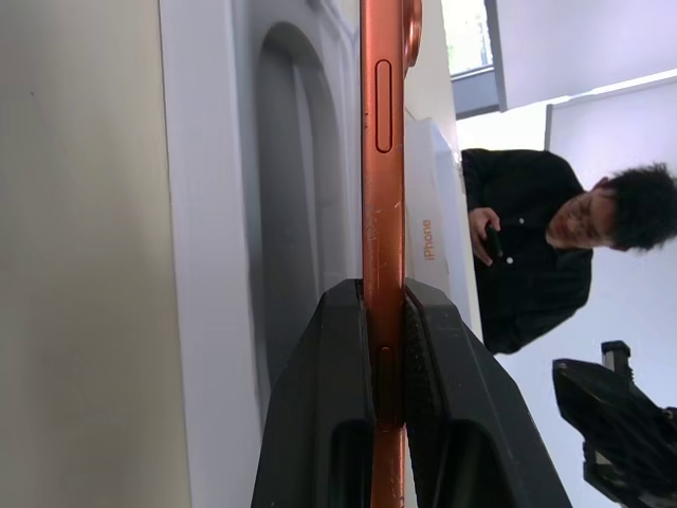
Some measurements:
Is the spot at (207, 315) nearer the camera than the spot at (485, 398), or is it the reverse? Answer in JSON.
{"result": "spot at (485, 398)"}
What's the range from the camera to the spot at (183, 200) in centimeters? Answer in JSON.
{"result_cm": 9.5}
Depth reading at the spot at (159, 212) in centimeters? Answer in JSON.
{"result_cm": 9.4}
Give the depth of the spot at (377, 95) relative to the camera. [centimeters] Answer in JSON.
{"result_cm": 8.4}
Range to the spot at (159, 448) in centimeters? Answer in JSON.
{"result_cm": 9.0}
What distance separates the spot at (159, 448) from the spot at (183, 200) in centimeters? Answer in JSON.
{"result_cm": 5.5}
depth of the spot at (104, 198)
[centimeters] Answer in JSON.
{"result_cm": 8.3}
